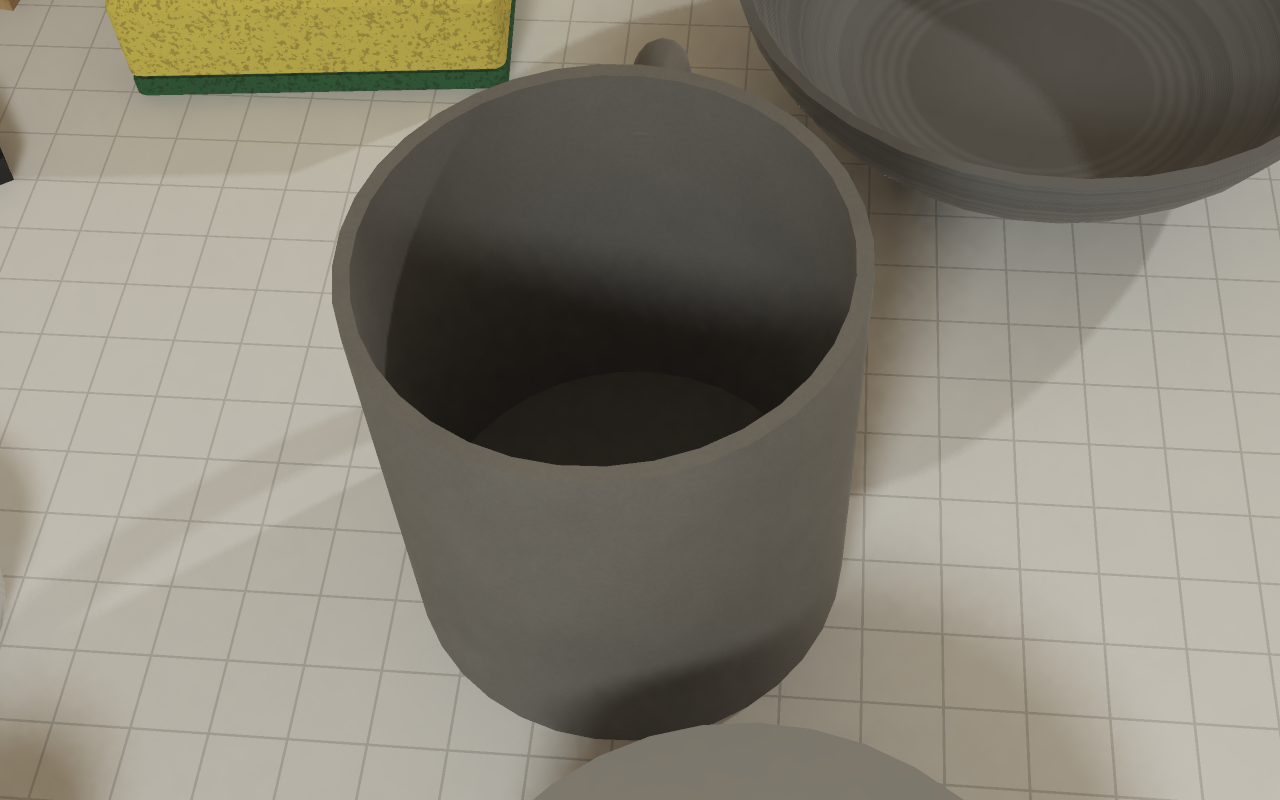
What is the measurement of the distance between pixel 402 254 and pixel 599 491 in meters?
0.077

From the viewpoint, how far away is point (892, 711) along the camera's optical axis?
0.333 meters

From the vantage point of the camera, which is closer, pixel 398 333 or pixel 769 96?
pixel 398 333

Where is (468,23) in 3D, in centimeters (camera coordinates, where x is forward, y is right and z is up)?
(42.0, -4.4, 9.6)

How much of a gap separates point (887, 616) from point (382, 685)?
0.106 metres

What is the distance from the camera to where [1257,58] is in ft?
1.359

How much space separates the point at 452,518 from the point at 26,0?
27.3 cm

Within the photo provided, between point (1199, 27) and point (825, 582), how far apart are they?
0.659 feet

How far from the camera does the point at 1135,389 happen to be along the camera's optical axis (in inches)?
14.78

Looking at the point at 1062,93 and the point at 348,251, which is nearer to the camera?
the point at 348,251

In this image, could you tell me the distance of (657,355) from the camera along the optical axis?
0.373 metres

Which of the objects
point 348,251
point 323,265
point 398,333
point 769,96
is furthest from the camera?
point 769,96

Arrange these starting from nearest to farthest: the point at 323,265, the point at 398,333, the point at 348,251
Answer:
the point at 348,251 → the point at 398,333 → the point at 323,265

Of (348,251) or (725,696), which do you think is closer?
(348,251)

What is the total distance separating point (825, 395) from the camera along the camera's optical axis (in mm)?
264

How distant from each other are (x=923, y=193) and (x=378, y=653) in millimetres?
160

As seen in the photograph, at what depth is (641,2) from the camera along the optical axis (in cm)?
45.7

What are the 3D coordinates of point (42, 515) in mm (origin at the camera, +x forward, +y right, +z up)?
(368, -133, -26)

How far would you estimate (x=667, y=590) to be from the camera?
11.14 inches

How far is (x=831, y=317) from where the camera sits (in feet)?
1.024

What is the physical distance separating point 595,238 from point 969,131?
125mm

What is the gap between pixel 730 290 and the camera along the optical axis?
345 millimetres

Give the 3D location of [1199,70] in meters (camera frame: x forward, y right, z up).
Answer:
(0.425, 0.143, 0.084)
